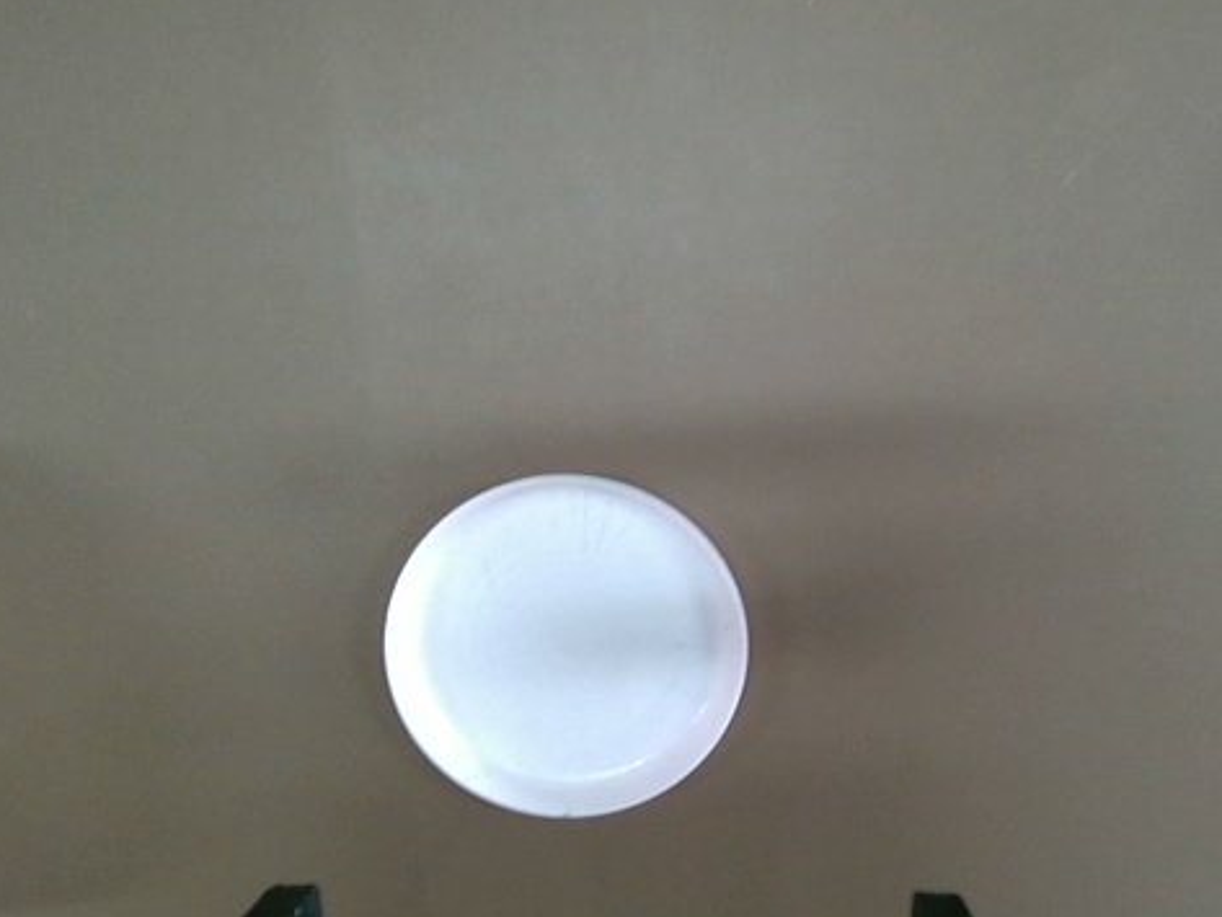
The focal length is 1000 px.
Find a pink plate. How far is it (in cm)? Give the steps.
Location: (564, 644)
Opposite edges: (383, 647), (747, 647)
Size in the image = 747 − 383 = 364 px
Real size ≈ 18.7 cm
Depth = focal length × real size / size in the image = 1000 × 18.7 / 364 = 51.4 cm
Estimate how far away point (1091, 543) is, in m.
0.531
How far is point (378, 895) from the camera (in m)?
0.560
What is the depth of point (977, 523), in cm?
52.6
